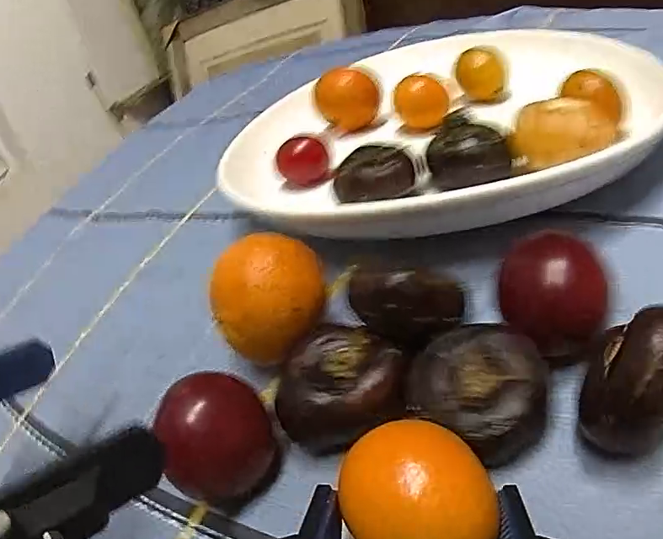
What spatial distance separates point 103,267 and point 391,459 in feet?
0.987

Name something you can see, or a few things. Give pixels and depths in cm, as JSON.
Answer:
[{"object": "small orange", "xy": [419, 501], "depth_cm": 9.4}, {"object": "dark chestnut-like fruits", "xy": [474, 389], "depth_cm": 13.2}]

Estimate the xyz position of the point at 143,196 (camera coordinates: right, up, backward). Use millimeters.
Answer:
(-160, 66, -420)

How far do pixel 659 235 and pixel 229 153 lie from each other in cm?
23.4

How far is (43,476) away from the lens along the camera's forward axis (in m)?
0.097

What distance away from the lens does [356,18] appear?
1.122m

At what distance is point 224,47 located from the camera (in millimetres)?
1340

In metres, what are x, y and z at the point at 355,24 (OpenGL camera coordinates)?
(0.033, 0.583, -1.130)

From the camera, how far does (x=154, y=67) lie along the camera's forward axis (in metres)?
1.474

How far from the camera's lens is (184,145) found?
493 millimetres

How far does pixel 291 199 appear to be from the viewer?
0.283 metres

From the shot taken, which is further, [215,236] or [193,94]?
[193,94]

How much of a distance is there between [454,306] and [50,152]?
142.2cm

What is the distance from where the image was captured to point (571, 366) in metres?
0.147

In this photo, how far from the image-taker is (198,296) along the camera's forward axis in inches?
10.24

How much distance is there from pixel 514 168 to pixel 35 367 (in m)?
0.219

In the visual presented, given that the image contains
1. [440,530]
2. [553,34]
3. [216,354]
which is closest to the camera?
[440,530]

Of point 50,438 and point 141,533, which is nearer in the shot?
point 141,533
